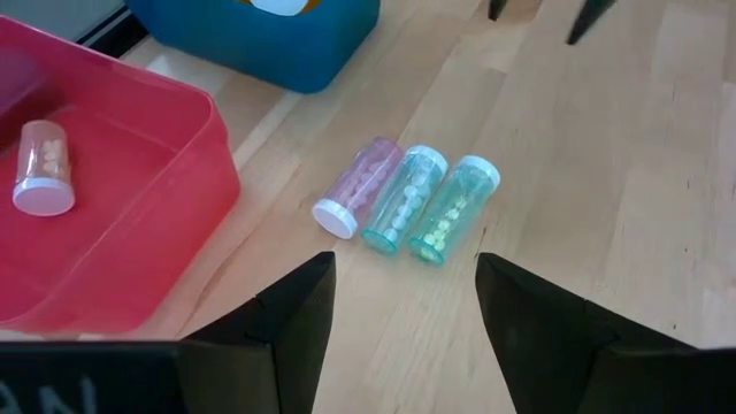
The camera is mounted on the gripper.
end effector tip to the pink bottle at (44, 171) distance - 9 in
